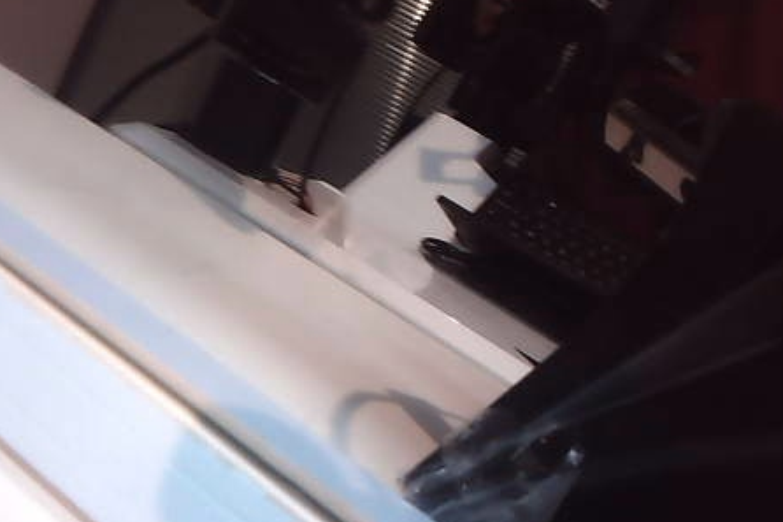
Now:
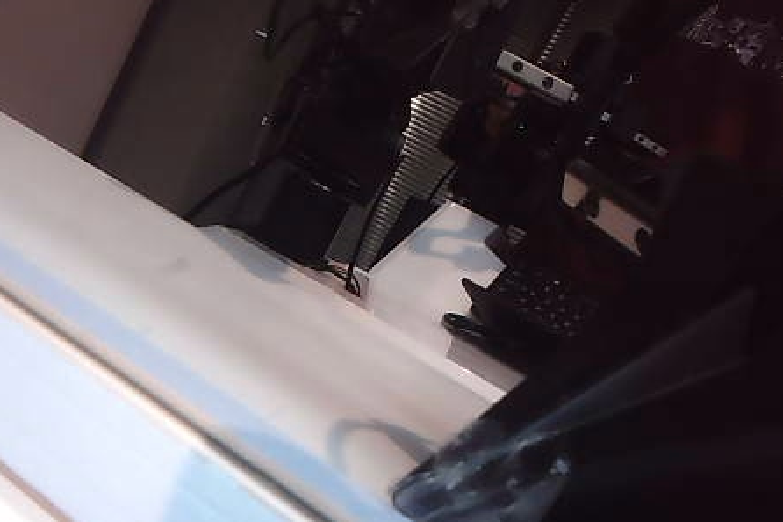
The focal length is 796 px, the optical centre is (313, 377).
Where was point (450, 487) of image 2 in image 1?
moved
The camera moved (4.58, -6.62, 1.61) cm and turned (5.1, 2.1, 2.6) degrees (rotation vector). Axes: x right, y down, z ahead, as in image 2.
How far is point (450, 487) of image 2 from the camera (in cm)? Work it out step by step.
Same point in image 1: it moved, so can't triangulate
Estimated depth ~ 9.9 cm
